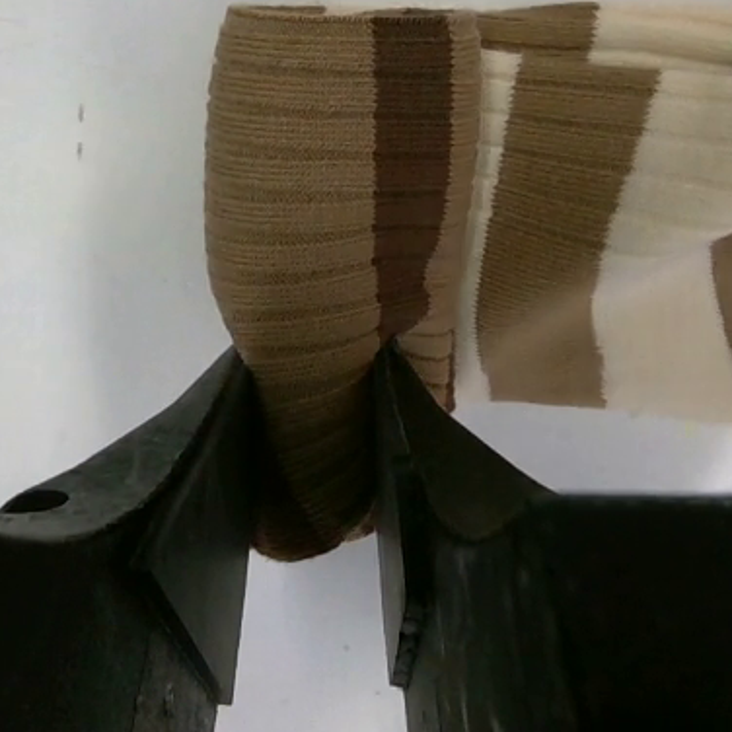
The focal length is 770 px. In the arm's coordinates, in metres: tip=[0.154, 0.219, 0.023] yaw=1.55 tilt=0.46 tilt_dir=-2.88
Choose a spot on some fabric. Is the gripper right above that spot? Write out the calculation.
Fabric: pixel (641, 209)
Going straight down, the gripper lands at: (315, 357)
Error right in the picture ≈ 0.056 m
Error up in the picture ≈ 0.034 m
Picture right, in the arm's axes = (cos(yaw), sin(yaw)) = (cos(1.55), sin(1.55)) = (0.021, 1.000)
Picture up, in the arm's axes = (-sin(yaw), cos(yaw)) = (-1.000, 0.021)
Move = error right × picture right + error up × picture up = 0.056 × (0.021, 1.000) + 0.034 × (-1.000, 0.021) = (-0.033, 0.057) m
Target = tip + move = (0.154, 0.219) + (-0.033, 0.057) = (0.121, 0.276) m
Length of the move = √((-0.033)² + 0.057²) = 0.066 m
Lined up (within 0.02 m)? 0.066 ≥ 0.02, so no
